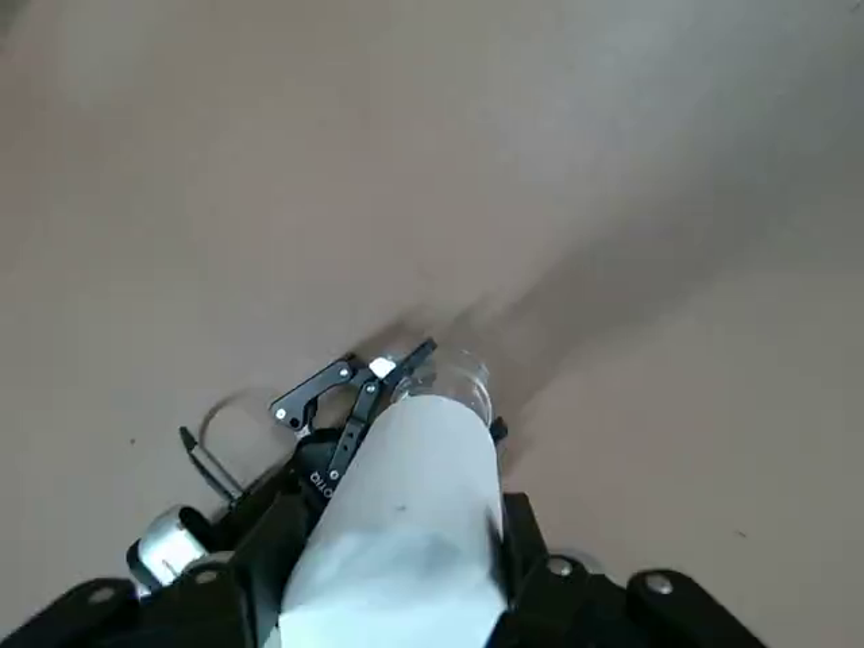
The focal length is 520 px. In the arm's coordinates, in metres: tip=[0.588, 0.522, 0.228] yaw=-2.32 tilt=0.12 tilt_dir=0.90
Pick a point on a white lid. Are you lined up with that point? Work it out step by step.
White lid: at (405, 525)
Spot straight below the gripper: (405, 509)
Gap right in the picture ≈ 0.007 m
Gap up in the picture ≈ 0.015 m, ignoring height (the point only appears below the landing spot because of the viewpoint)
Picture right, in the arm's axes = (cos(yaw), sin(yaw)) = (cos(-2.32), sin(-2.32)) = (-0.681, -0.732)
Picture up, in the arm's axes = (-sin(yaw), cos(yaw)) = (0.732, -0.681)
Move = gap right × picture right + gap up × picture up = 0.007 × (-0.681, -0.732) + 0.015 × (0.732, -0.681) = (0.006, -0.015) m
Goal = tip + move = (0.588, 0.522) + (0.006, -0.015) = (0.594, 0.507) m
Distance to move = √(0.006² + (-0.015)²) = 0.016 m
Lined up (within 0.02 m)? 0.016 < 0.02, so yes
